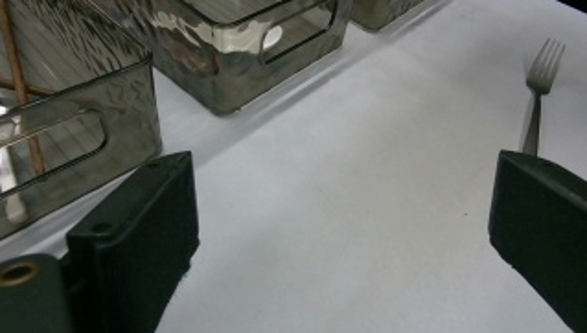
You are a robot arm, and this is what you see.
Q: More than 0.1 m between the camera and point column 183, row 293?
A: yes
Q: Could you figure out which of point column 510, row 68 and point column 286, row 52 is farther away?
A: point column 510, row 68
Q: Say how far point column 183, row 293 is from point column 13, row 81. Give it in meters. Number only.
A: 0.181
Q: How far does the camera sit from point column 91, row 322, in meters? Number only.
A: 0.070
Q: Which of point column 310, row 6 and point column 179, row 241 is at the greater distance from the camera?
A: point column 310, row 6
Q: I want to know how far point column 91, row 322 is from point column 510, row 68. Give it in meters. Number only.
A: 0.414
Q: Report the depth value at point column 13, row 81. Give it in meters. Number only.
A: 0.263
